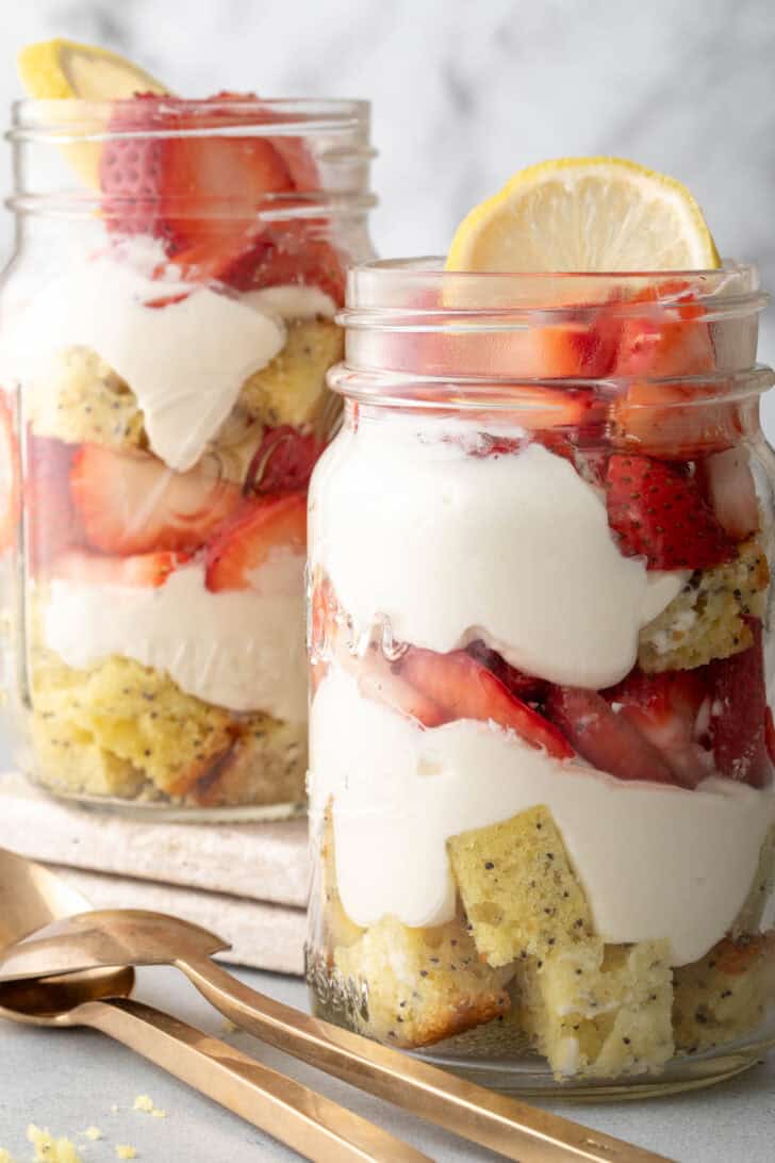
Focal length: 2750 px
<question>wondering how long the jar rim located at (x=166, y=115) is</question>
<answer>7.1cm.</answer>
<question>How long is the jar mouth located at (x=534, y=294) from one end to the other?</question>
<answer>6.9cm.</answer>
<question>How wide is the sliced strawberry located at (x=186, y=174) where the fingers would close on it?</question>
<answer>2.9cm.</answer>
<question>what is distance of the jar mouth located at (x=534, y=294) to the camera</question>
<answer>45.3cm.</answer>
